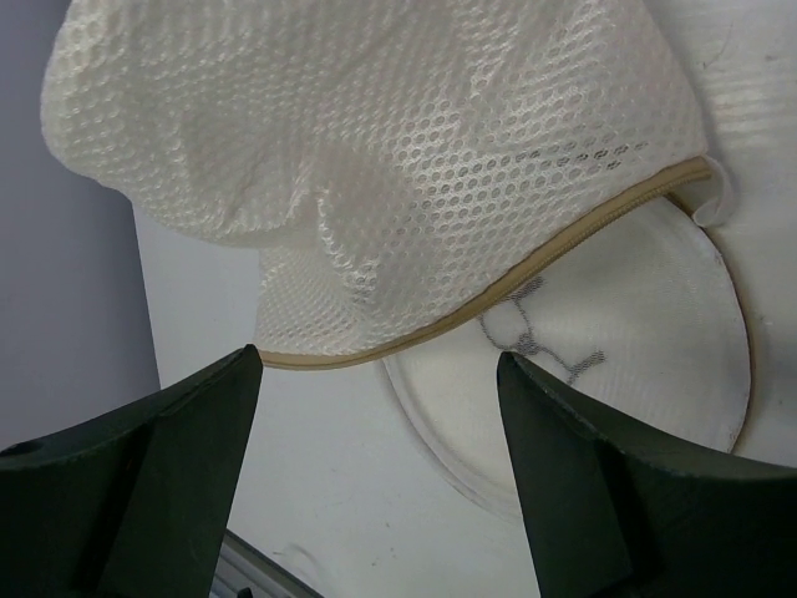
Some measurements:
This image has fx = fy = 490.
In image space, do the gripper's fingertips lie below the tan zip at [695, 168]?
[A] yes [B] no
A
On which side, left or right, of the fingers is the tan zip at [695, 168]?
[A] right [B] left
A
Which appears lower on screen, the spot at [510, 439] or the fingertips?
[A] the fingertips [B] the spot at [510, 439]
B
